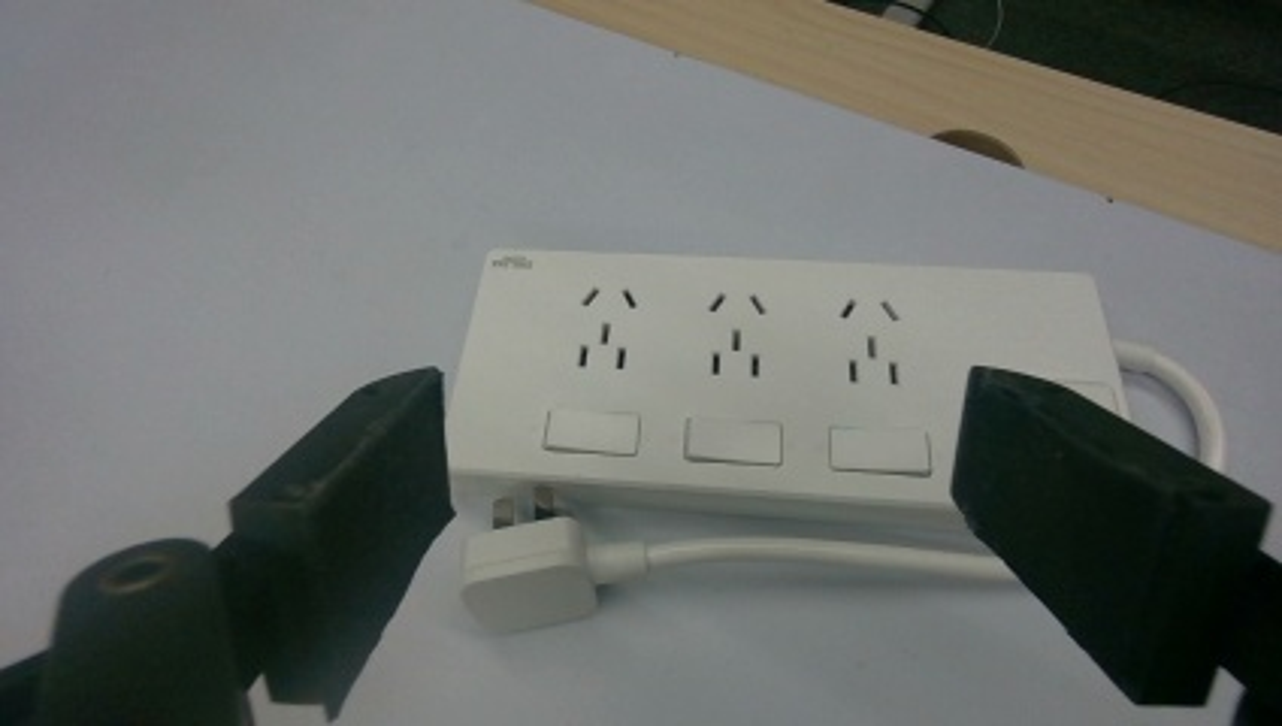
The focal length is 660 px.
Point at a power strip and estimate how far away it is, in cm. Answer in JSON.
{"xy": [742, 385], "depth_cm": 21.0}
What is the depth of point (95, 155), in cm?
31.5
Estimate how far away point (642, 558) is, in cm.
19.0
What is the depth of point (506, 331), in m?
0.226
